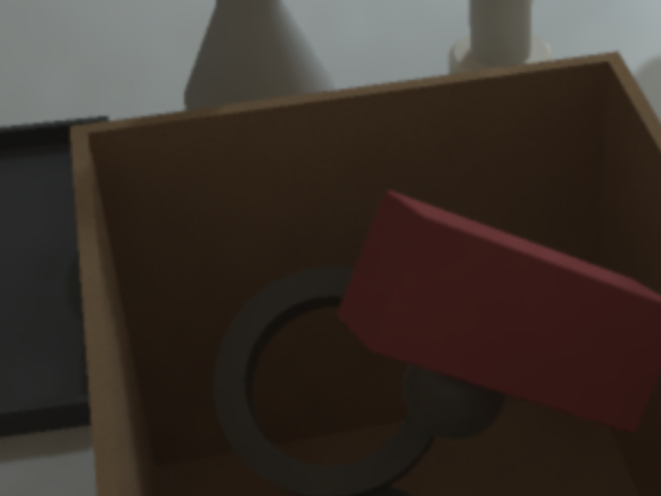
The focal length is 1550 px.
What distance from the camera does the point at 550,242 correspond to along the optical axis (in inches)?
31.44

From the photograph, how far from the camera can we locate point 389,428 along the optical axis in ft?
2.81

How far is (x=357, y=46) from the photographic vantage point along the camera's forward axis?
117.7 cm

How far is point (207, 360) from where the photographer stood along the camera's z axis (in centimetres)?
80.9

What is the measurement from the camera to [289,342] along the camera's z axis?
811 mm

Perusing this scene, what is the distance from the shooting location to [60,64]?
3.873 feet

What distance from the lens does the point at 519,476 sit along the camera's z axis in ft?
2.69
